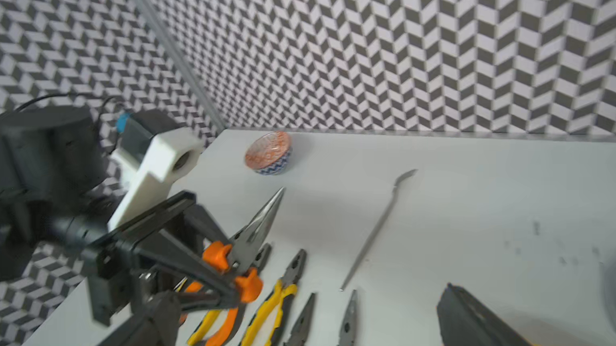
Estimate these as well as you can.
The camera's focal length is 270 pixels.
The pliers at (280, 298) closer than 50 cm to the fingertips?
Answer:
yes
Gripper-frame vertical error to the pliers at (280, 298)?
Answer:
down: 26.8 cm
